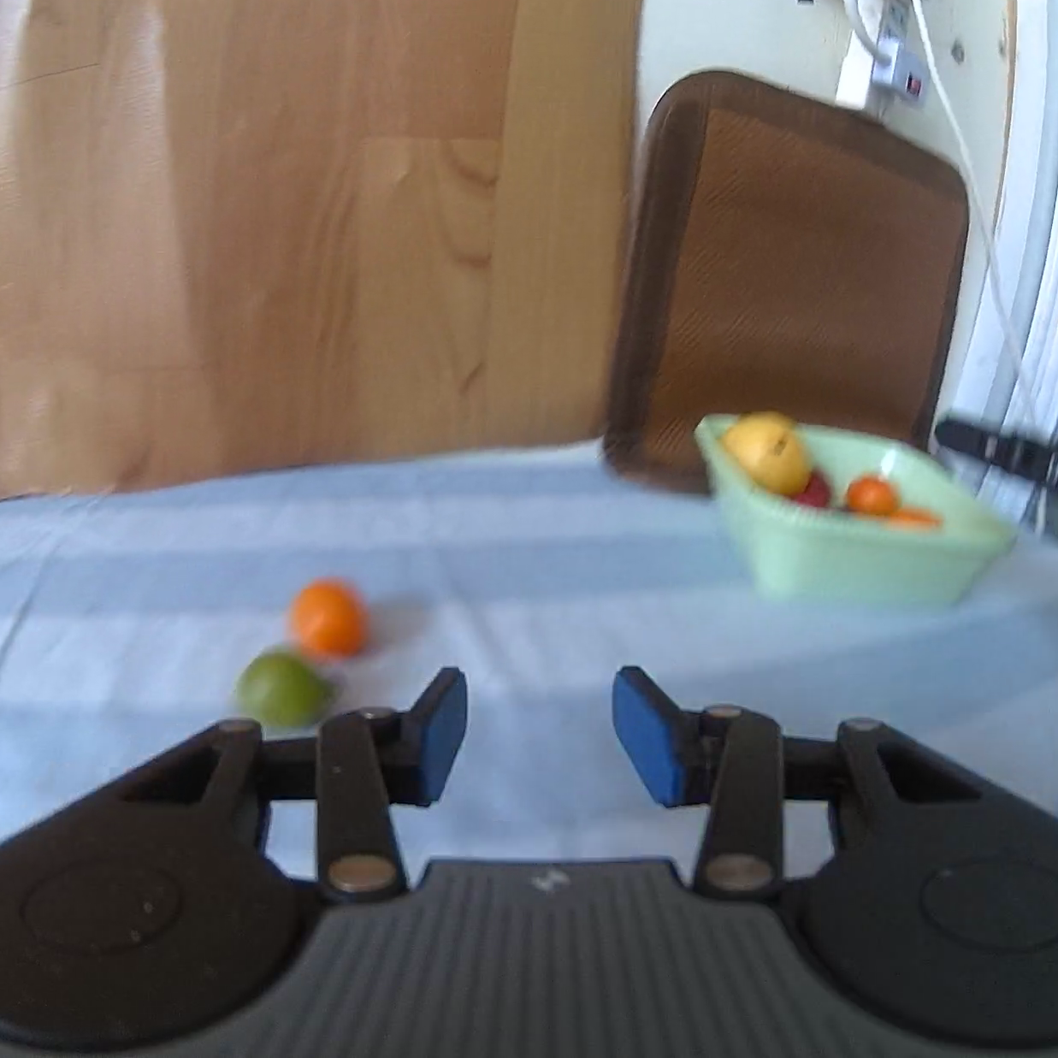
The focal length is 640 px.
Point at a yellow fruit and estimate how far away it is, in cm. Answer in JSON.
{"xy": [764, 446], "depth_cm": 37.5}
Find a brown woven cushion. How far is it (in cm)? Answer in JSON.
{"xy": [797, 245], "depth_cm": 43.2}
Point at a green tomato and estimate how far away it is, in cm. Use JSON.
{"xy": [279, 688], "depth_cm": 19.2}
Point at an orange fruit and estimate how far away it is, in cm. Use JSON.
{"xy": [327, 619], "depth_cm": 23.1}
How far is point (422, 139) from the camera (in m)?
0.34
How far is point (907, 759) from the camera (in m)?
0.08
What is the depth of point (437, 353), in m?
0.42
